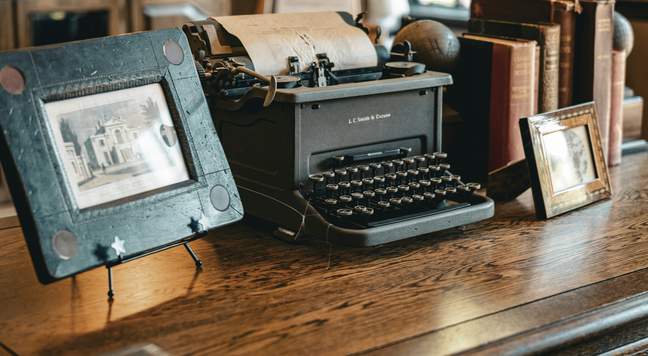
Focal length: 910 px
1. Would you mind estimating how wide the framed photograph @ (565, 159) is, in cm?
~13.9 cm
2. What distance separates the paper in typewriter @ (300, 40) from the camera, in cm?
~125.8 cm
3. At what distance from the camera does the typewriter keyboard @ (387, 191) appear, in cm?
~114.2 cm
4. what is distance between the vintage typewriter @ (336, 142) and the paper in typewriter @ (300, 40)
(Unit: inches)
~7.0 in
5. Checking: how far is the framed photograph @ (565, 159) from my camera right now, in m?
~1.249 m
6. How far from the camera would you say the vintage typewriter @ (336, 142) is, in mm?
~1167 mm
